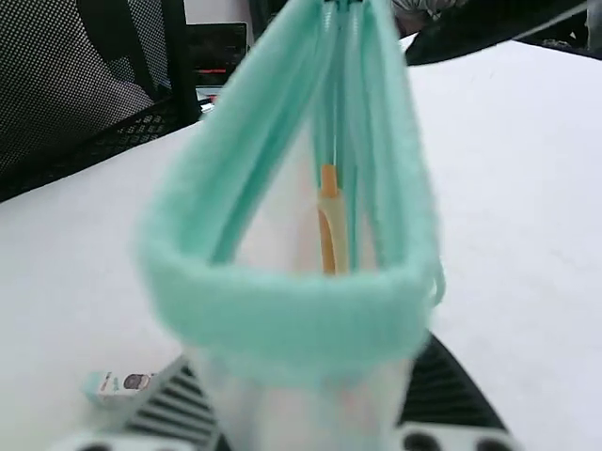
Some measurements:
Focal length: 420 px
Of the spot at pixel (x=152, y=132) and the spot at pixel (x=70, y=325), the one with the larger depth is the spot at pixel (x=152, y=132).
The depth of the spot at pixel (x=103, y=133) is 68.3 centimetres.
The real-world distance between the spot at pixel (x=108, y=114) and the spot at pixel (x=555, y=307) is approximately 65.4 centimetres.
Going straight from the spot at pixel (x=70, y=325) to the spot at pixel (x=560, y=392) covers 32.3 centimetres.
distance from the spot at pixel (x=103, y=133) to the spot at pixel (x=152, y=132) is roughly 7.7 centimetres
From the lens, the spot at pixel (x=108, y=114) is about 67.1 centimetres away.
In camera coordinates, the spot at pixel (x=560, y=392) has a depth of 23.7 centimetres.
